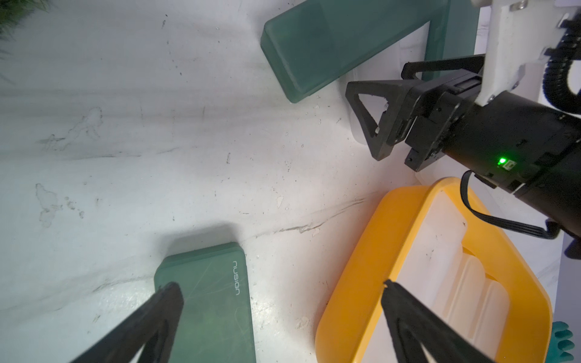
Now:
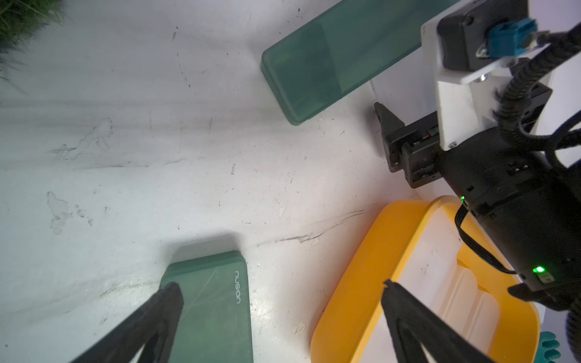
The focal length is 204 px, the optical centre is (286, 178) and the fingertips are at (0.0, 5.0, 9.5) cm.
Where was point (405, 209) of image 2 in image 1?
[406, 195]
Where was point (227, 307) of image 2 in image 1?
[225, 299]
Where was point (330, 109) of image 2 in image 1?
[327, 93]
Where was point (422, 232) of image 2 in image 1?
[424, 218]
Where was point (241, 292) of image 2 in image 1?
[239, 282]
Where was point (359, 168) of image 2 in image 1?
[357, 156]
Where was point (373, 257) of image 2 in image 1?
[375, 246]
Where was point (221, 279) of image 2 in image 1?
[218, 270]
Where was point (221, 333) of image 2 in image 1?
[220, 327]
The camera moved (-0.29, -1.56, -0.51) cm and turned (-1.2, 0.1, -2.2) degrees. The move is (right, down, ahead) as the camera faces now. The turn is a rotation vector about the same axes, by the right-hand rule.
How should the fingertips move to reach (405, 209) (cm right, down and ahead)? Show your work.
In image 1: (406, 195)
Lens distortion: small, but non-square pixels can throw off triangulation
Depth ≈ 23.0 cm
Right of the camera ≈ 13.5 cm
Down from the camera ≈ 3.2 cm
From the fingertips = (right, down, depth) − fingertips = (13.5, 3.2, 23.0) − (0.0, 5.0, 9.5) = (13.5, -1.8, 13.5) cm
Between the fingers? no
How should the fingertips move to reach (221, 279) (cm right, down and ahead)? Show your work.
In image 1: (218, 270)
Lens distortion: small
Without the rotation = (218, 270) rotated by (1.2, -0.1, 2.2) degrees = (215, 262)
Disparity in y = 262 − 279 = -17 px
Pixels from centre = 262 − 178 = 84 px
Depth = (focal length × move down − pixels from centre × move ahead) / disparity = (204 × (-1.56) − 84 × (-0.51)) / (-17) = (-318.24 − (-42.84)) / (-17) = -275.4 / (-17) = 16.2 cm
Right of the camera ≈ -5.1 cm
Down from the camera ≈ 7.5 cm
From the fingertips = (right, down, depth) − fingertips = (-5.1, 7.5, 16.2) − (0.0, 5.0, 9.5) = (-5.1, 2.5, 6.7) cm
Between the fingers? no
